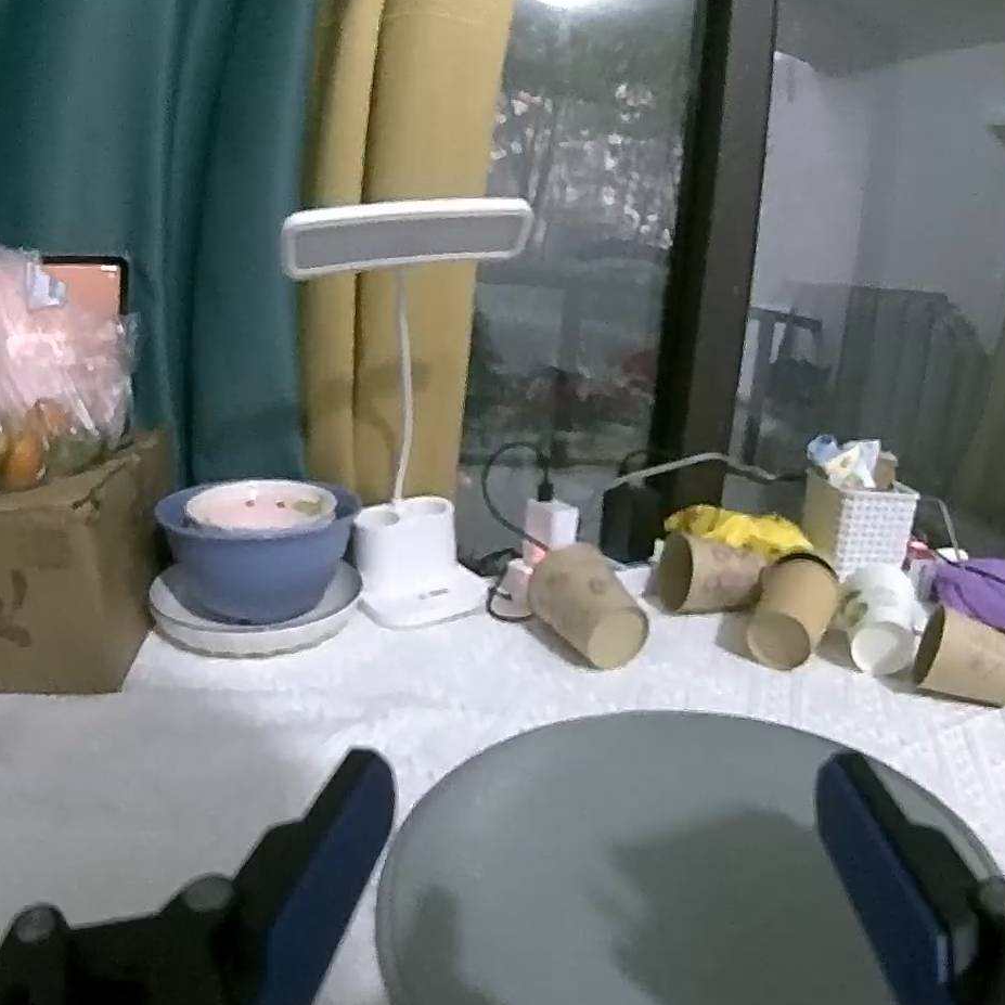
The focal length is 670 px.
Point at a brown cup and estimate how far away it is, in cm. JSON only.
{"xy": [589, 603], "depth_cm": 47.7}
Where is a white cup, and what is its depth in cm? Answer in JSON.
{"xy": [879, 618], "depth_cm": 49.7}
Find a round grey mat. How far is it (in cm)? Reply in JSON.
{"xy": [680, 929], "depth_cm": 26.3}
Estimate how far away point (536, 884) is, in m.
0.281
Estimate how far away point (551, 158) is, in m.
0.597
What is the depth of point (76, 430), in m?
0.360
